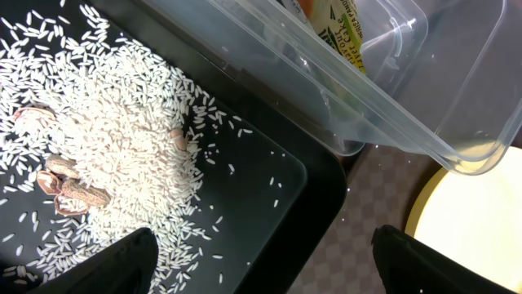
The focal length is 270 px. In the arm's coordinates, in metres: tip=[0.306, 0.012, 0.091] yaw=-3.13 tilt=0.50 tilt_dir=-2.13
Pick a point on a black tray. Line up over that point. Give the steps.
Black tray: at (269, 237)
Going straight down, the gripper lands at: (222, 188)
Offset right in the picture ≈ 0.037 m
Offset up in the picture ≈ -0.039 m
Picture right, in the arm's axes = (cos(yaw), sin(yaw)) = (cos(-3.13), sin(-3.13)) = (-1.000, -0.012)
Picture up, in the arm's axes = (-sin(yaw), cos(yaw)) = (0.012, -1.000)
Move = offset right × picture right + offset up × picture up = 0.037 × (-1.000, -0.012) + (-0.039) × (0.012, -1.000) = (-0.037, 0.039) m
New position = tip + move = (0.306, 0.012) + (-0.037, 0.039) = (0.269, 0.051) m
Distance to move = √((-0.037)² + 0.039²) = 0.054 m
Lined up before the move (within 0.02 m)? 0.054 ≥ 0.02, so no
